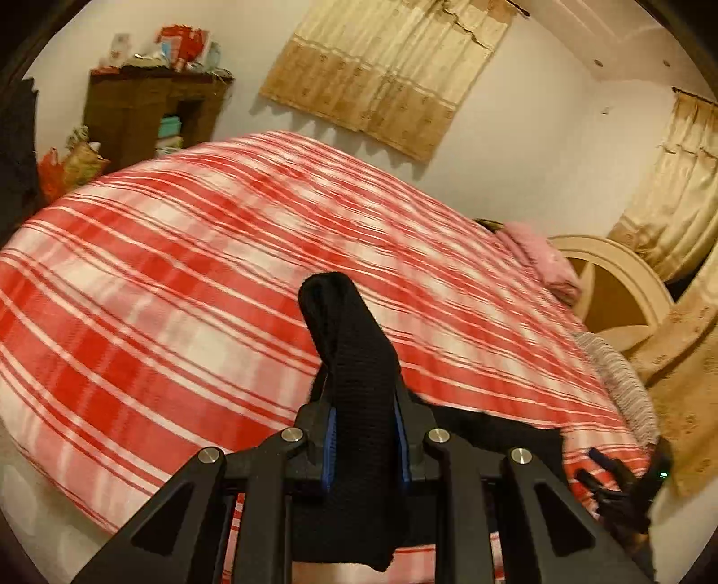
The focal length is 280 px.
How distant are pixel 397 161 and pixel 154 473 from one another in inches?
93.49

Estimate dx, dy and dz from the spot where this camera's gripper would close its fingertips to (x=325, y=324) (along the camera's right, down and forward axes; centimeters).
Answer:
(-1.8, -2.7, 0.7)

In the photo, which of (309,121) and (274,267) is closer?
(274,267)

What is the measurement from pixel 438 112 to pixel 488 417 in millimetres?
2213

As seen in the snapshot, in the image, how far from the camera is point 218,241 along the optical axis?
323 mm

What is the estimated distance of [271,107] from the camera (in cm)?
173.7

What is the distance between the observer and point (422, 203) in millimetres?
1159

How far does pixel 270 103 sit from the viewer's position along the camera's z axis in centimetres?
171.8

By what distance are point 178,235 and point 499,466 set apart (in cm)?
37.9

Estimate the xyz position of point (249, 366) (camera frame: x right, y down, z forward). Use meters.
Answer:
(-0.103, 0.052, 0.236)

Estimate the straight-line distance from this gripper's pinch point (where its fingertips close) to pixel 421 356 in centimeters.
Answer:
25.0

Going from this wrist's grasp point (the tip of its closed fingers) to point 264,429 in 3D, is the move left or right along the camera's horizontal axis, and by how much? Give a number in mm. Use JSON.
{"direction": "left", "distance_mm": 80}

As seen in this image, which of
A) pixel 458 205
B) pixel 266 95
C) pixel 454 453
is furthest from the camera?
pixel 458 205

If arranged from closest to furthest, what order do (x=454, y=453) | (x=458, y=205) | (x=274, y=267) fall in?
(x=454, y=453)
(x=274, y=267)
(x=458, y=205)

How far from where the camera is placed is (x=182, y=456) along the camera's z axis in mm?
151

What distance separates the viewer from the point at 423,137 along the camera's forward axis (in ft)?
6.031

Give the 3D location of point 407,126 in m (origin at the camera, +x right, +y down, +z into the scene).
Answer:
(0.354, -1.428, 1.792)

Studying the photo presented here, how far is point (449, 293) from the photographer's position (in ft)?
1.855

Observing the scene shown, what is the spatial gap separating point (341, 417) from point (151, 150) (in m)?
1.974

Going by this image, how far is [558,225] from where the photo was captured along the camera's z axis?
161.6cm

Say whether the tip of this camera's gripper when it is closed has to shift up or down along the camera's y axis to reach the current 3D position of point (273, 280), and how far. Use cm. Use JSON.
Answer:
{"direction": "up", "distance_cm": 7.2}

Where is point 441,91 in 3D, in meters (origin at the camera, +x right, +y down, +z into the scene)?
(0.620, -1.688, 1.580)

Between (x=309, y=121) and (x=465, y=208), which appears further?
(x=465, y=208)

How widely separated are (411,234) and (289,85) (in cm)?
191.3

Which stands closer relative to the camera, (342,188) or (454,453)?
(454,453)

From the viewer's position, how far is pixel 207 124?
1609mm

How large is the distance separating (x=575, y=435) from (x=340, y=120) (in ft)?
7.490
